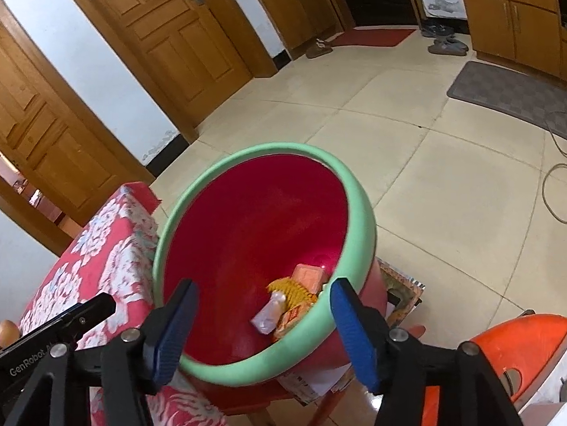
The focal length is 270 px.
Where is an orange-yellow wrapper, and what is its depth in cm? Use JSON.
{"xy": [292, 296], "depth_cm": 38.9}
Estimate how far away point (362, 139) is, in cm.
102.6
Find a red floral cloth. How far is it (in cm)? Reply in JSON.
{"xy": [106, 261], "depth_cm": 30.8}
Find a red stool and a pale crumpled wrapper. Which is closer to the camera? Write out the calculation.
Red stool: at (262, 395), depth ≈ 30.0 cm
Pale crumpled wrapper: at (269, 315), depth ≈ 38.5 cm
Comparison: 30.0 < 38.5
Closer: red stool
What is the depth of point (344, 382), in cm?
33.3
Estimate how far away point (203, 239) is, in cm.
34.4
